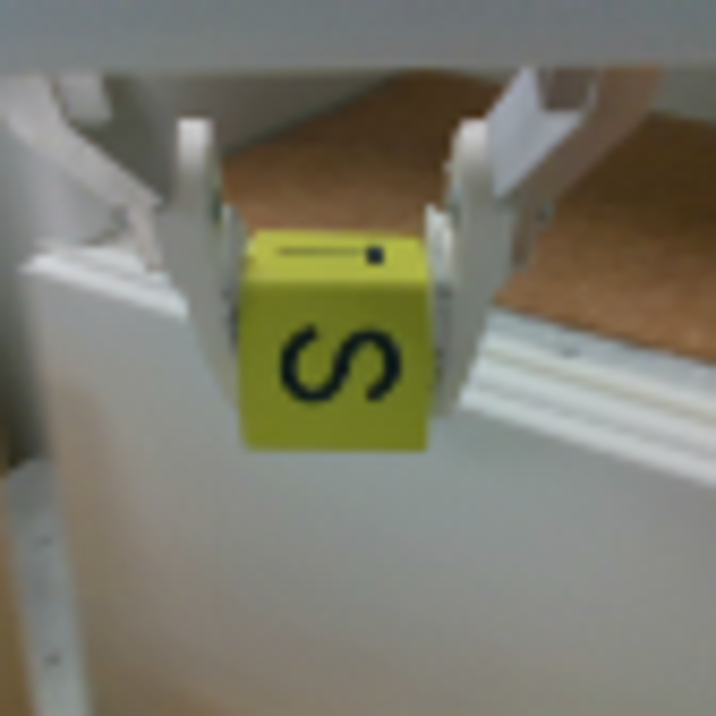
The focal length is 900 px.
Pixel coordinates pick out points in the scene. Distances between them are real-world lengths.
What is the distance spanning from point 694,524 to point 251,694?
8.47 inches

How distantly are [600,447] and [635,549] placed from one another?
0.034 m

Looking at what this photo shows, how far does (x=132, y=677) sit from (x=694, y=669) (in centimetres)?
25.7

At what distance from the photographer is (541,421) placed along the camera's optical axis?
25.4 centimetres

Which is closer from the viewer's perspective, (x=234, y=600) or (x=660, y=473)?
(x=660, y=473)

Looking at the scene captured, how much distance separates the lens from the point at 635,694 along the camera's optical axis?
286mm

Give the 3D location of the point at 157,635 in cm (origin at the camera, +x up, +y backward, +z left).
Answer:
(-11.9, -39.0, 9.0)

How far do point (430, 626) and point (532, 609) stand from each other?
1.63 inches

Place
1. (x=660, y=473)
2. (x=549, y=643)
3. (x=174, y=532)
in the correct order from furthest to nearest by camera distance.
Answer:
(x=174, y=532)
(x=549, y=643)
(x=660, y=473)

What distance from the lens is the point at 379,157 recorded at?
1.243 feet

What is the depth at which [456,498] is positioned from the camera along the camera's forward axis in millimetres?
279

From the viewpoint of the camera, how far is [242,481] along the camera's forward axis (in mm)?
319

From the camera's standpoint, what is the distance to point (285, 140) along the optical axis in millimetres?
386

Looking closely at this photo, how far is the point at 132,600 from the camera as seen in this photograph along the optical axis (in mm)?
386

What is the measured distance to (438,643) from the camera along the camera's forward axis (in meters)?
0.315

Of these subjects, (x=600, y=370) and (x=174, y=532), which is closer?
(x=600, y=370)

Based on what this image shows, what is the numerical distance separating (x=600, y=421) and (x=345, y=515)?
3.80 inches

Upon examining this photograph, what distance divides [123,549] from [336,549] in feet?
0.347

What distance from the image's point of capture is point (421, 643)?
1.045ft

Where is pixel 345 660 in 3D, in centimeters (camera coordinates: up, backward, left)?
(-11.5, -34.2, 0.8)

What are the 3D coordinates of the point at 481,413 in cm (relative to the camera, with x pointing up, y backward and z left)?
(-1.6, -26.1, -3.3)

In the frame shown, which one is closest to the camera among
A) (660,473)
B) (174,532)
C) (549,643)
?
(660,473)

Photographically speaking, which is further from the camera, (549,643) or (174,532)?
(174,532)
